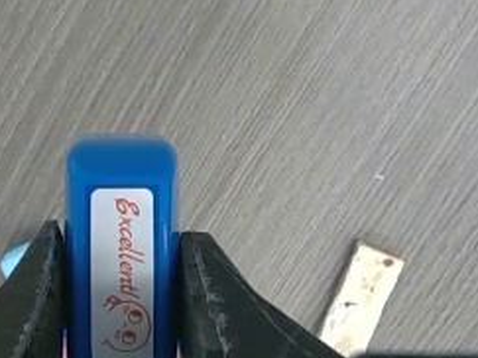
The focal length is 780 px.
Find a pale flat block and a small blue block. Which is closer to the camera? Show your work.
Pale flat block: pixel (360, 298), depth ≈ 33.0 cm
Small blue block: pixel (120, 181), depth ≈ 12.7 cm
Compare the depths: 12.7 < 33.0
Closer: small blue block
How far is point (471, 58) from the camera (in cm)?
32.2
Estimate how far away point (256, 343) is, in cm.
8.8
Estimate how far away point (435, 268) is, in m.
0.334
